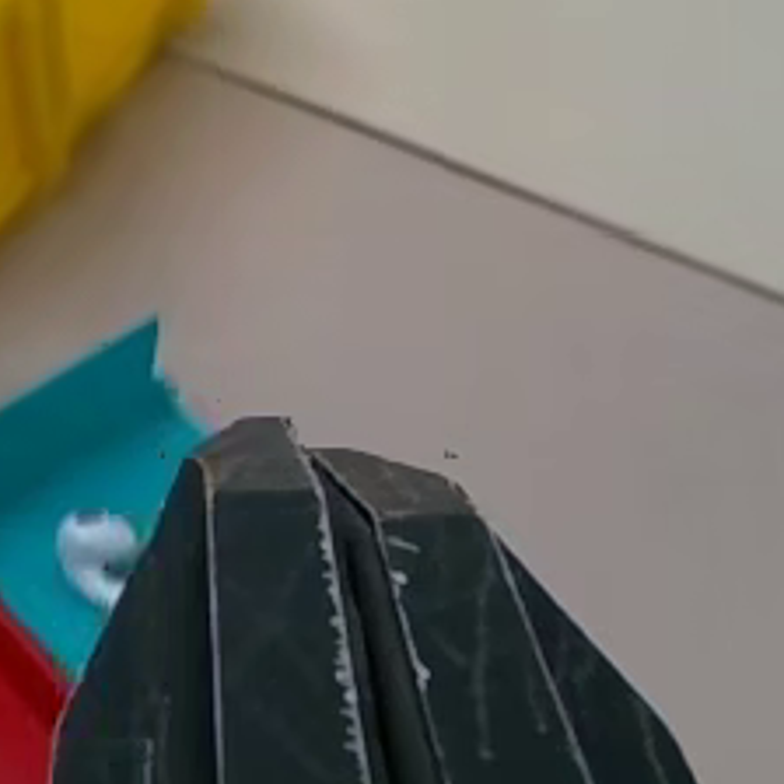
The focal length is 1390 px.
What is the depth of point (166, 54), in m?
0.46
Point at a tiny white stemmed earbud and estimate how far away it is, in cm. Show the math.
Pixel: (99, 544)
Edges: (77, 590), (108, 512)
Apparent span = sqrt((108 - 77)^2 + (590 - 512)^2) = 84 px
True span ≈ 1.8 cm
Depth = focal length * true span / apparent span = 1390 * 1.8 / 84 = 29.8 cm
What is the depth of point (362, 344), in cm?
36.3
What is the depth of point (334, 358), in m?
0.36
